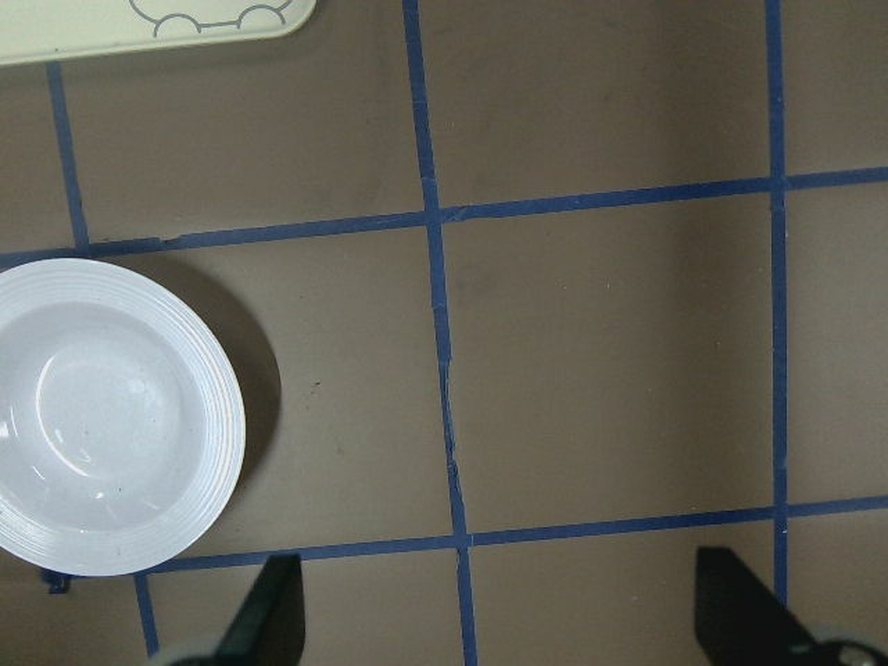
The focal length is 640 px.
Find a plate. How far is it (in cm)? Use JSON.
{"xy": [121, 405], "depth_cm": 46.0}
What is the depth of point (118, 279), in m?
0.420
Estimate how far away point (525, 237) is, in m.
0.448
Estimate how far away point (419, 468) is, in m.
0.474
